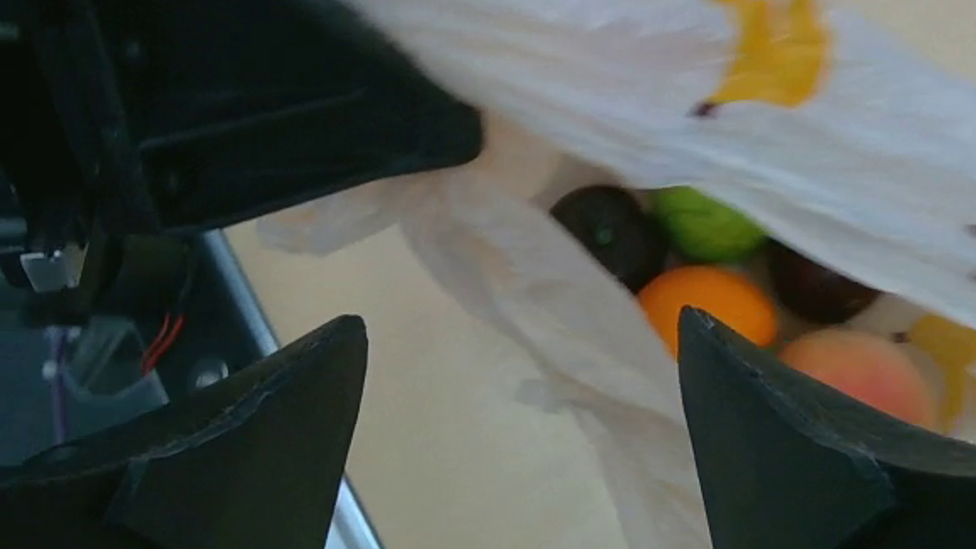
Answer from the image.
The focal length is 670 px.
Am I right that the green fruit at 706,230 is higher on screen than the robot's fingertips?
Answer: yes
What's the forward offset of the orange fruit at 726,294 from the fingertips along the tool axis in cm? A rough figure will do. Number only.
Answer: 10
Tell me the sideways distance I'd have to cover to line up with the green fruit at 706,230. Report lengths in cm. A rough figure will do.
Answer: right by 8
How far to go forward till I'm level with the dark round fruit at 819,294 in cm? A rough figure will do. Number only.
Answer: 10
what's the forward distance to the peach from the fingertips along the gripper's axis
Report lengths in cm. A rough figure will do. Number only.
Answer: 6
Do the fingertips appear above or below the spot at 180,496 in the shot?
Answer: above
